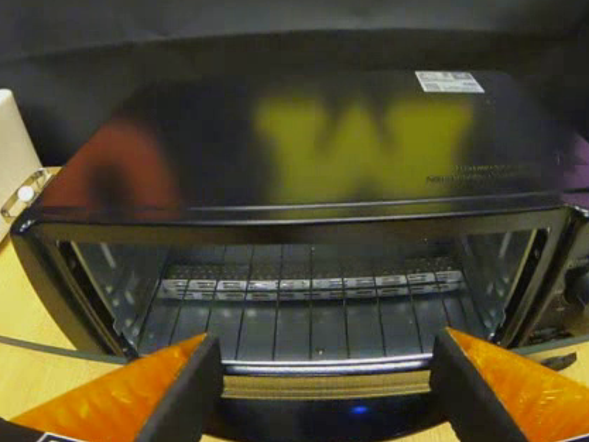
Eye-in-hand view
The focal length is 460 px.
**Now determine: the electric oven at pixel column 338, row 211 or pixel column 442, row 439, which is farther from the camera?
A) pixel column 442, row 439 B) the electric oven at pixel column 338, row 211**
A)

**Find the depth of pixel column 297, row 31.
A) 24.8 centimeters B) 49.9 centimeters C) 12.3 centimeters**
B)

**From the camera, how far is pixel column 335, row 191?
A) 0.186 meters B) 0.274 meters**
A)

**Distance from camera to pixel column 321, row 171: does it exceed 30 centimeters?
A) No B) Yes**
A)

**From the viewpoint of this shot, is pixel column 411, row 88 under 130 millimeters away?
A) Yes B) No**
B)

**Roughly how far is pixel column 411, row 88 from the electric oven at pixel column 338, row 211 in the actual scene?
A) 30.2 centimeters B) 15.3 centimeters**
B)

